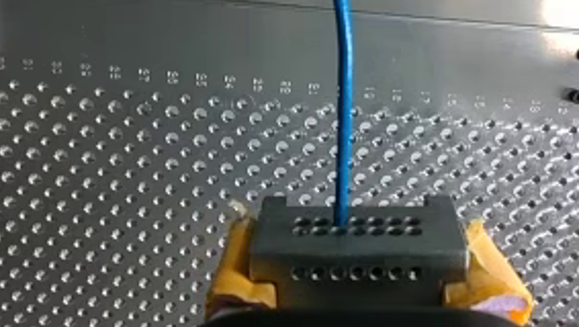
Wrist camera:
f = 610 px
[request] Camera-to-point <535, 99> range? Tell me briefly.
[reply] In this image, the depth of point <535, 99> is roughly 16.8 in.
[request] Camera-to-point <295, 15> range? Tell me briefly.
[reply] In this image, the depth of point <295, 15> is roughly 16.7 in.
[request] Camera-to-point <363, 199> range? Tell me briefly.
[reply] In this image, the depth of point <363, 199> is roughly 18.2 in.
